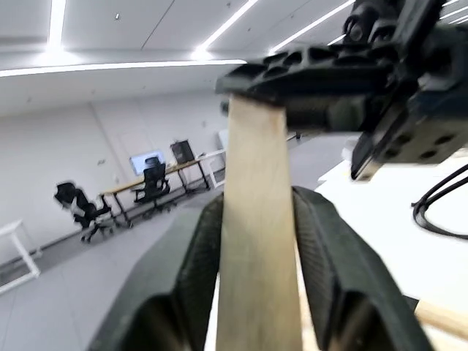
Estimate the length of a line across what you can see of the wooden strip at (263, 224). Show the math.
Actual span ≈ 2.7 cm
Edge pixels: (223, 224), (293, 224)
Span in pixels = 293 - 223 = 70 px
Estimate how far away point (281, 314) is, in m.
0.07
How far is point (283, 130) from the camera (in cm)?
10.1
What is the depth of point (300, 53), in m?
0.12
